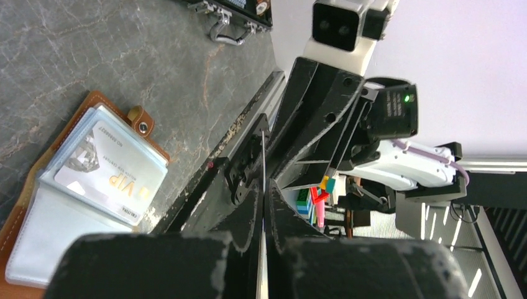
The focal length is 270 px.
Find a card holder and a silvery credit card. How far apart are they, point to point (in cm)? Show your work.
Card holder: at (138, 119), depth ≈ 23.7 cm
Silvery credit card: at (109, 172), depth ≈ 21.6 cm
Gap across the image ≈ 4.7 cm
Depth gap = 23.7 - 21.6 = 2.1 cm
Total distance = sqrt(gap across the image^2 + depth gap^2) = sqrt(4.7^2 + 2.1^2) = 5.1 cm
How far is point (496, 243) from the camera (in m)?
3.081
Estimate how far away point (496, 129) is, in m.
0.652
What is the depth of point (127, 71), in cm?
25.1
